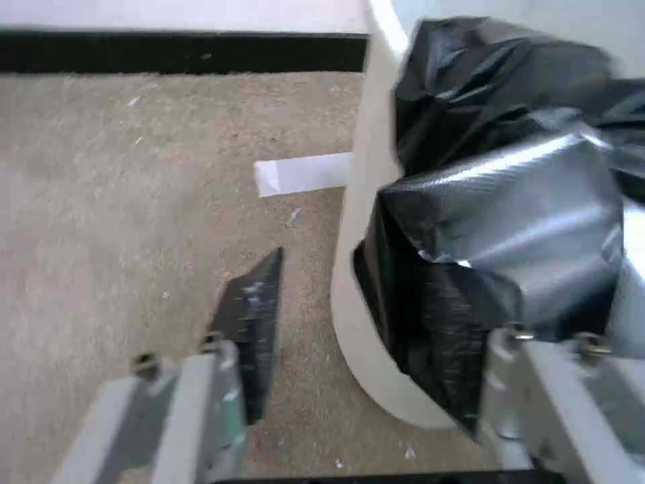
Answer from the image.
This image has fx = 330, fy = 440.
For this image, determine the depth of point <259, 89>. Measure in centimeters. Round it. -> 54cm
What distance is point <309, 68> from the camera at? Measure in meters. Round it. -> 0.58m
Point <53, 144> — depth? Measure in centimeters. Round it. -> 43cm
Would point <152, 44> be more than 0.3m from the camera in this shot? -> yes
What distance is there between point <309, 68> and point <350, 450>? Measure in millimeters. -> 464mm
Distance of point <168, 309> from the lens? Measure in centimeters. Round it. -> 36cm
